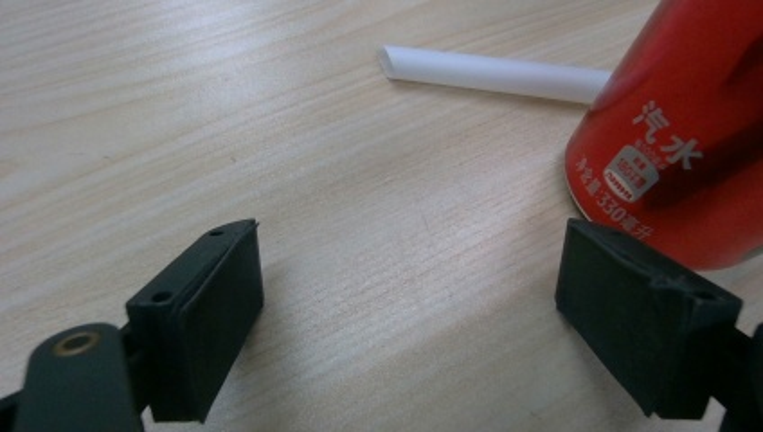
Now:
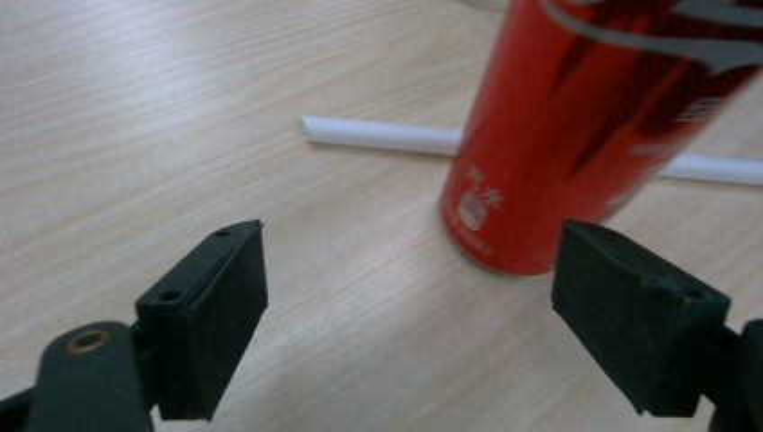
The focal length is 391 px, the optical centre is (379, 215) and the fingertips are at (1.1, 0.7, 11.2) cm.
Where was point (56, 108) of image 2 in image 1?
[104, 34]
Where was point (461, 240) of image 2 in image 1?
[598, 214]
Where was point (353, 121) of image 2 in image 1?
[450, 54]
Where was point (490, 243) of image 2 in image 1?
[647, 222]
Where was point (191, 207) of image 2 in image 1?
[247, 153]
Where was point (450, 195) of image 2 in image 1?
[588, 152]
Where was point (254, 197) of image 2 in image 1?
[322, 144]
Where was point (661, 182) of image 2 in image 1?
out of view
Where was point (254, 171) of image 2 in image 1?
[323, 113]
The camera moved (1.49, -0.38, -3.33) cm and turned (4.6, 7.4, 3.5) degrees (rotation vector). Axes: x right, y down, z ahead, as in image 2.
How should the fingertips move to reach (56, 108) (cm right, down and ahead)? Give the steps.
Match in image 1: (104, 34)
Lens distortion: small
Without the rotation = (104, 34) rotated by (-4.6, -7.4, -3.5) degrees = (21, 73)
Shift in x = 21 - 56 = -35 px
Pixels from centre = 21 - 379 = -358 px
Depth = (focal length × move right - pixels from centre × move ahead) / shift = (391 × 1.49 - (-358) × (-3.33)) / (-35) = (582.59 - 1192.14) / (-35) = -609.55 / (-35) = 17.4 cm
Right of the camera ≈ -14.6 cm
Down from the camera ≈ -4.8 cm
Offset = (right, down, depth) - fingertips = (-14.6, -4.8, 17.4) - (1.1, 0.7, 11.2) = (-15.7, -5.5, 6.2) cm
Is that point where the fingertips would close? no
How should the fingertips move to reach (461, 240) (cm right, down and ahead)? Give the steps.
Match in image 1: (598, 214)
Lens distortion: small
Without the rotation = (598, 214) rotated by (-4.6, -7.4, -3.5) degrees = (537, 233)
Shift in x = 537 - 461 = 76 px
Pixels from centre = 537 - 379 = 158 px
Depth = (focal length × move right - pixels from centre × move ahead) / shift = (391 × 1.49 - 158 × (-3.33)) / 76 = (582.59 - (-526.14)) / 76 = 1108.73 / 76 = 14.6 cm
Right of the camera = (x - centre x) × depth / focal length = (461 - 379) × 14.6 / 391 = 3.1 cm
Down from the camera = (y - centre y) × depth / focal length = (240 - 215) × 14.6 / 391 = 0.9 cm
Offset = (right, down, depth) - fingertips = (3.1, 0.9, 14.6) - (1.1, 0.7, 11.2) = (2.0, 0.2, 3.4) cm
Is that point where the fingertips would close? no
